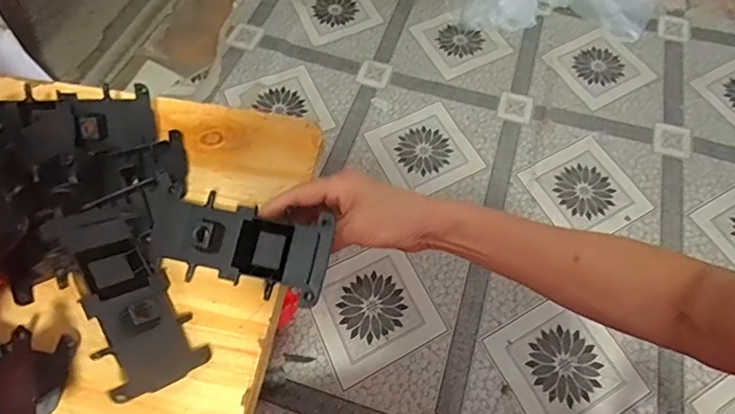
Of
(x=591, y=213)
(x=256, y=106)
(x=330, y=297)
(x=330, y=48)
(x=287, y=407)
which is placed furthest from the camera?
(x=330, y=48)

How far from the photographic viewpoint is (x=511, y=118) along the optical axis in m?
1.231

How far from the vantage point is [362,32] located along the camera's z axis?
141.7cm

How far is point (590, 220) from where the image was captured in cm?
110.5

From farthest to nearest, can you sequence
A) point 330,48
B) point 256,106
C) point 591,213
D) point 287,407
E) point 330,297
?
point 330,48 → point 256,106 → point 591,213 → point 330,297 → point 287,407

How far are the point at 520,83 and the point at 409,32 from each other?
0.329m

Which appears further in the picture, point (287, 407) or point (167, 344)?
point (287, 407)

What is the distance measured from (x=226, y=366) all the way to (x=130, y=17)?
1259 mm

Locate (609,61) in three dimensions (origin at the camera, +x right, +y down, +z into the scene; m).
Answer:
(0.611, -0.367, 1.313)

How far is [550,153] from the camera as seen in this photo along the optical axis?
1.174 metres

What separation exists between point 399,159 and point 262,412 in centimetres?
59.7

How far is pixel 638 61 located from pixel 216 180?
1.220 m

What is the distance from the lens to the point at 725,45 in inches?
52.98

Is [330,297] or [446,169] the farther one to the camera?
[446,169]

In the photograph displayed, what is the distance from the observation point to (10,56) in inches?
38.12

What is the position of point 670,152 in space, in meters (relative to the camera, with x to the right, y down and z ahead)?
(0.683, -0.123, 1.175)

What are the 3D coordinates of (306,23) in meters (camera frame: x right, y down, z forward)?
(-0.164, -0.496, 1.403)

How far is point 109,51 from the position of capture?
1.294m

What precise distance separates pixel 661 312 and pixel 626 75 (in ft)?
3.582

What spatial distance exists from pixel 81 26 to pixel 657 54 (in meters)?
1.484

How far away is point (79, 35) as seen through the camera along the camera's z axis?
131.7 cm

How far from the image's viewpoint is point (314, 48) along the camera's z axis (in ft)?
4.482

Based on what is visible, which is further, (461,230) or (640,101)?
(640,101)
